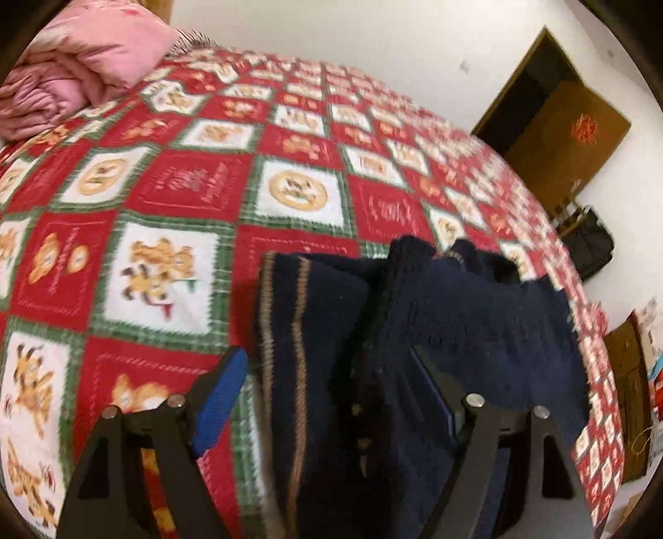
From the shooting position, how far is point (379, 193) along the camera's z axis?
25.2cm

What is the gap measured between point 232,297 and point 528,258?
1.628 feet

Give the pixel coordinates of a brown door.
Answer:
(568, 137)

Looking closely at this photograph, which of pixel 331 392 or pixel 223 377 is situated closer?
pixel 223 377

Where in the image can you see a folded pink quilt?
(78, 62)

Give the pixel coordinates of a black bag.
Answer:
(588, 248)

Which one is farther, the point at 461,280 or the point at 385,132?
the point at 385,132

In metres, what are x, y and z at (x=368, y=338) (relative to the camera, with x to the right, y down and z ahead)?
(0.025, 0.031, 0.138)

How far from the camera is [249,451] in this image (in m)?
0.10

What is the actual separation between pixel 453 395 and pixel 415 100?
7.038 feet

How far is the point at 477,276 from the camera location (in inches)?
8.53

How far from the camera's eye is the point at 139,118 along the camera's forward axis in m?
0.20

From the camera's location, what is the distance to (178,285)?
0.14 meters

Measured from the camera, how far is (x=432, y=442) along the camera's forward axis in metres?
0.11

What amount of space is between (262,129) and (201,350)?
0.852 feet

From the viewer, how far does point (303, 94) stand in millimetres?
391

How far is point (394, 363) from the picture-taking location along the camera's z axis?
135 mm

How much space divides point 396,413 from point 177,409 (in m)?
0.10

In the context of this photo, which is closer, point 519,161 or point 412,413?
point 412,413

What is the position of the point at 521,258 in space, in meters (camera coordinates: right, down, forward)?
(0.354, -0.045, 0.352)

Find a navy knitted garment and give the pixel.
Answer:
[435, 314]
